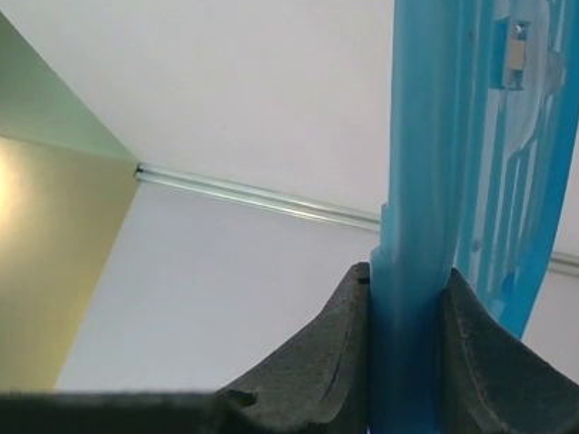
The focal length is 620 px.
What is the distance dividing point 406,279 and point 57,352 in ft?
4.635

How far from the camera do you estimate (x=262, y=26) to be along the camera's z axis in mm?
669

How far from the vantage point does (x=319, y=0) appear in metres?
0.595

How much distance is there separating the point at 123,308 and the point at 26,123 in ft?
2.218

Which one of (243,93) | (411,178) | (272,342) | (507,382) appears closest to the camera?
(507,382)

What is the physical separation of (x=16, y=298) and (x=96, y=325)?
0.407m

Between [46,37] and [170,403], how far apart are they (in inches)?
36.05

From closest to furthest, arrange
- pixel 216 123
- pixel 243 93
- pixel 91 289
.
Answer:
1. pixel 243 93
2. pixel 216 123
3. pixel 91 289

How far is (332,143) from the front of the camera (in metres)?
0.878

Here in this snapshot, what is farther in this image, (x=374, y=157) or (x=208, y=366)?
(x=208, y=366)

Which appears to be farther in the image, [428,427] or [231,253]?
[231,253]

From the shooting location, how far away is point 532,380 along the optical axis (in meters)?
0.076

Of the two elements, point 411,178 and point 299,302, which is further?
point 299,302

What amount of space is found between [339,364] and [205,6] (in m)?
0.640

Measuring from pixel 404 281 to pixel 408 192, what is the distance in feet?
0.056

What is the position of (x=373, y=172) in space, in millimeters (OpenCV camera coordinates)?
(128, -67, 923)

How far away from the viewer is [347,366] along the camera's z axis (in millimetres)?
88

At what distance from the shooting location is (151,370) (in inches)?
43.24

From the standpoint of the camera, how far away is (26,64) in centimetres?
165.7

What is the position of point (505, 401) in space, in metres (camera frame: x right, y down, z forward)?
(0.025, 0.022, 0.068)

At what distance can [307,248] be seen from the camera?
1115 mm

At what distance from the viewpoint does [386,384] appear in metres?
0.122

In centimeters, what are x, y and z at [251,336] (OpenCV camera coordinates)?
(-6.0, 20.4, 108.3)
